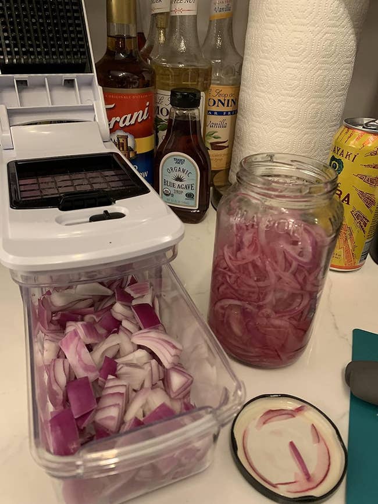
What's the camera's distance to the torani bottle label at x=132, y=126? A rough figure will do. 75 cm
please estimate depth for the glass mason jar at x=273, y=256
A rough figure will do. 53 cm
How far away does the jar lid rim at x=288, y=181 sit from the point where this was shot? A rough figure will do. 56 cm
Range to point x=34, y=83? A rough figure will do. 64 cm
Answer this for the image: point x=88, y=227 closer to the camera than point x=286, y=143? Yep
